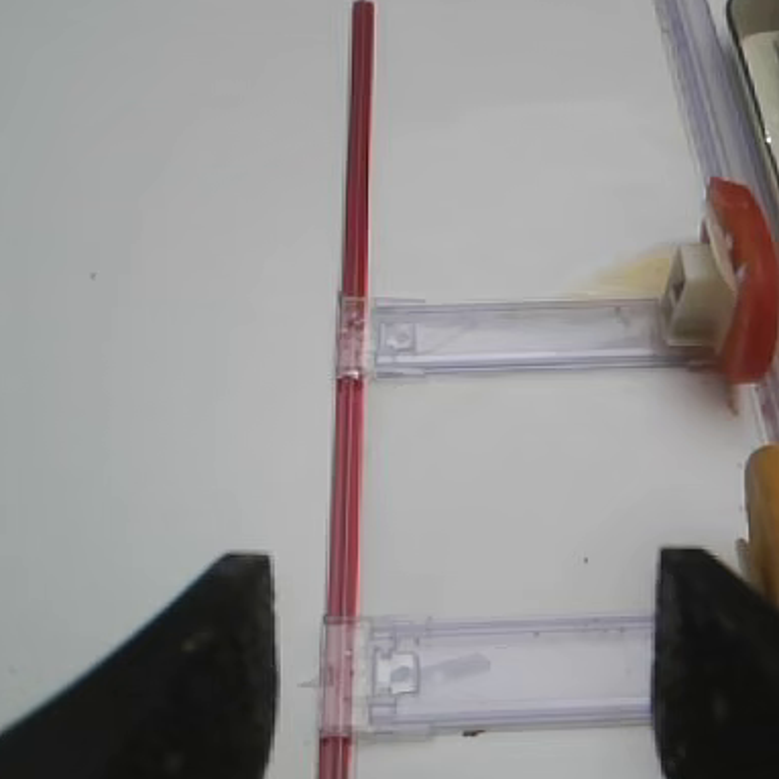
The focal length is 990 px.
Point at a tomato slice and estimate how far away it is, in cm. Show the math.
Location: (749, 346)
Opposite edges: (741, 186), (754, 381)
Apparent size = √((754 - 741)² + (381 - 186)²) = 195 px
Real size ≈ 7.5 cm
Distance from the camera = focal length × real size / apparent size = 990 × 7.5 / 195 = 38.1 cm
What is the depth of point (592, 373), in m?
0.402
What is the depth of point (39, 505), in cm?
37.1
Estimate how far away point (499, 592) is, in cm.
34.9
